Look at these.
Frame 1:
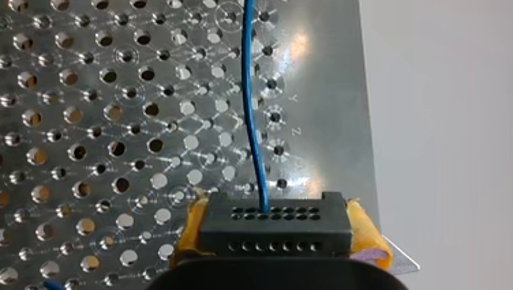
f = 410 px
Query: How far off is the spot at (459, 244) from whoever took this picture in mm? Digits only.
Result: 281
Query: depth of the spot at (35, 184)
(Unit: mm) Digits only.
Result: 219
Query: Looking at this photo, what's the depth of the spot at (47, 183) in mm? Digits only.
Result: 220
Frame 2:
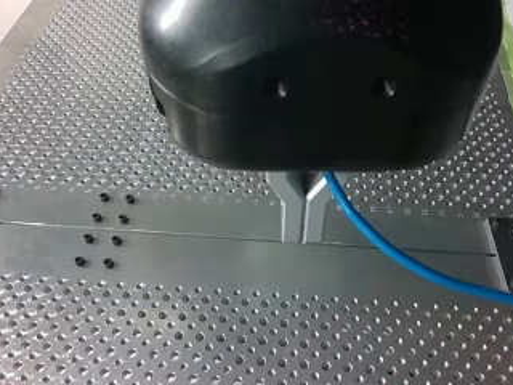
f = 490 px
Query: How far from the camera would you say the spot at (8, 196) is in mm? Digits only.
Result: 580
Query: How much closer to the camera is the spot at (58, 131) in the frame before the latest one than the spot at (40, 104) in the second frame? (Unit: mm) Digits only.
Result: 472
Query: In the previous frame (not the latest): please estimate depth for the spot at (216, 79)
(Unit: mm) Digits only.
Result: 240
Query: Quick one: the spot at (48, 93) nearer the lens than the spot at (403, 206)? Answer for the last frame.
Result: no
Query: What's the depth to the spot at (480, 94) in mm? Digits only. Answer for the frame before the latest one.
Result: 288
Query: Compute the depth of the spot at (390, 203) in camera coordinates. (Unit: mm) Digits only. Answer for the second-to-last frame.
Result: 272
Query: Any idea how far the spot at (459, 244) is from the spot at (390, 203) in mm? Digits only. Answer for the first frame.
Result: 60
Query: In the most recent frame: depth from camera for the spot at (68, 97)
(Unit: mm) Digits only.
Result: 706
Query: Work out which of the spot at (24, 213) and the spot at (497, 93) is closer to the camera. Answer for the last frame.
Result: spot at (24, 213)
